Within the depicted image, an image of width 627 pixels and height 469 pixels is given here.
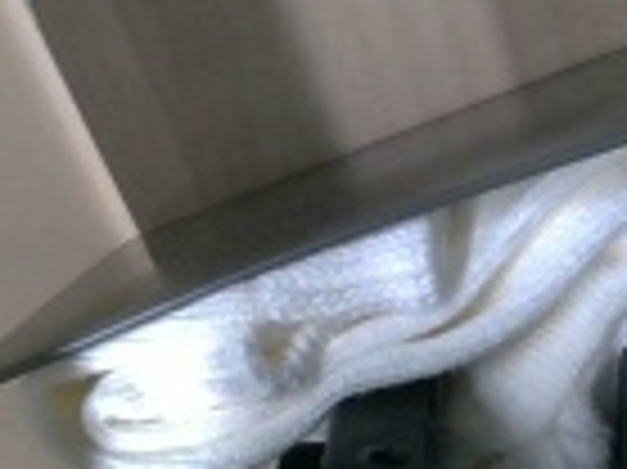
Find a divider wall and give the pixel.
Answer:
[412,169]

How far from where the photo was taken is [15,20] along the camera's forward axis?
122 millimetres

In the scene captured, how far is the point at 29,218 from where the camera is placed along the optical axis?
0.420 feet

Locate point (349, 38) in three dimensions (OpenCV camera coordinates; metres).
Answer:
(0.005, -0.023, 0.119)

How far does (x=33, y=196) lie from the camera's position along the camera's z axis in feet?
0.418

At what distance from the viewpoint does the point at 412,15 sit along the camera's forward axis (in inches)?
4.63

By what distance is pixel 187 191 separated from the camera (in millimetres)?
126

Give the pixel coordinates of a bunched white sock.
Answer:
(367, 354)

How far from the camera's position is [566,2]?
0.115 m

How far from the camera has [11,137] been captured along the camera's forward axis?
12.6 centimetres

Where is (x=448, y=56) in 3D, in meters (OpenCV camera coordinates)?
(0.016, -0.021, 0.118)

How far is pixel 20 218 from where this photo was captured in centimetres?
12.8
